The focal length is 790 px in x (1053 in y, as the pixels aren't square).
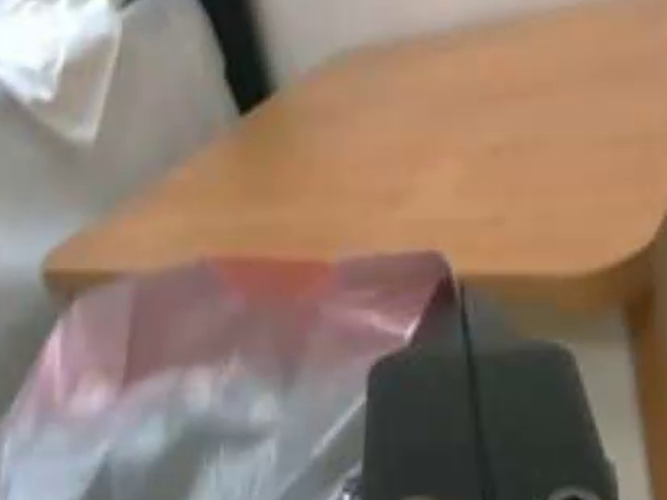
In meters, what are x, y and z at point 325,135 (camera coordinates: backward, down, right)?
(-0.532, -0.058, -0.005)

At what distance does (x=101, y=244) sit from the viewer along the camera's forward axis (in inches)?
19.94

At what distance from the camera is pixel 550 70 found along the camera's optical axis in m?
0.481

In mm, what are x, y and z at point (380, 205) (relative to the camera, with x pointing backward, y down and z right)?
(-396, -17, 24)

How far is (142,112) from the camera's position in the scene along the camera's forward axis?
66.3 cm

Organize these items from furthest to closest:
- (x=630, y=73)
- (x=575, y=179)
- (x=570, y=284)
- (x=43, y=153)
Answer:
(x=43, y=153) > (x=630, y=73) > (x=575, y=179) > (x=570, y=284)

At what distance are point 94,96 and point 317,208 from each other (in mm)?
267

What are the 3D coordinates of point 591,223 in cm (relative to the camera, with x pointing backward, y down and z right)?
(-30.0, -0.8, 10.1)

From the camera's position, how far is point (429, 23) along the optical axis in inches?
26.80

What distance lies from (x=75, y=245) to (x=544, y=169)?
0.311 m

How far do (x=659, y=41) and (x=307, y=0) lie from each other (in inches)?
14.95

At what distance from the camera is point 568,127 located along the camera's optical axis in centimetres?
39.3

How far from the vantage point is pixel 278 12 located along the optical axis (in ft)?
2.555

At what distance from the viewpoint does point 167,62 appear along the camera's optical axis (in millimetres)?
705

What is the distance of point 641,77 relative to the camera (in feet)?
1.355

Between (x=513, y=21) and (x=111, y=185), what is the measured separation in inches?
13.13

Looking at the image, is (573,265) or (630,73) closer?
(573,265)

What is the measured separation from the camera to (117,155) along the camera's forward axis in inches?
25.22

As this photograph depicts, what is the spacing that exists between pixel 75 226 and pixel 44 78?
84 millimetres

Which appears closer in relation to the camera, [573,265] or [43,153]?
[573,265]

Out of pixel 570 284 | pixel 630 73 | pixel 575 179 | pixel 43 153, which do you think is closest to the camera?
pixel 570 284

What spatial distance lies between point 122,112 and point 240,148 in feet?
0.393
